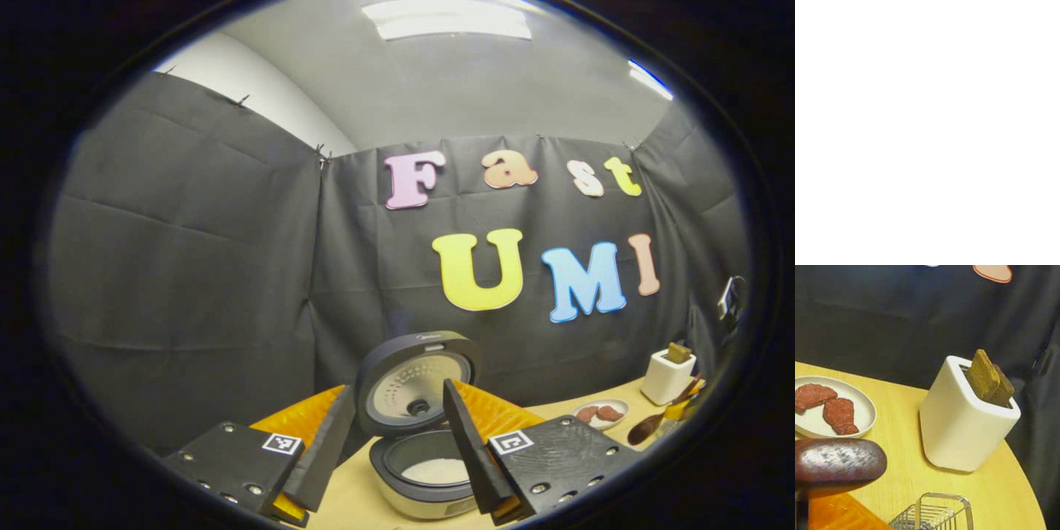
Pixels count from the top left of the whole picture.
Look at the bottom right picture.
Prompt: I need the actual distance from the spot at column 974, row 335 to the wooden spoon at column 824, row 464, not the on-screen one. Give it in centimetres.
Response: 82.5

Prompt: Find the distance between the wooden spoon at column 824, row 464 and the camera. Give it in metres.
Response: 0.072

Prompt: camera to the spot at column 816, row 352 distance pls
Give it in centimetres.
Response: 69.6

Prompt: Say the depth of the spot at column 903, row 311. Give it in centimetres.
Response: 71.8

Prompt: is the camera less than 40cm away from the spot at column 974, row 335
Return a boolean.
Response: False

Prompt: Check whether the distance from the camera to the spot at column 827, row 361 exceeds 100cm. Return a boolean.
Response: False

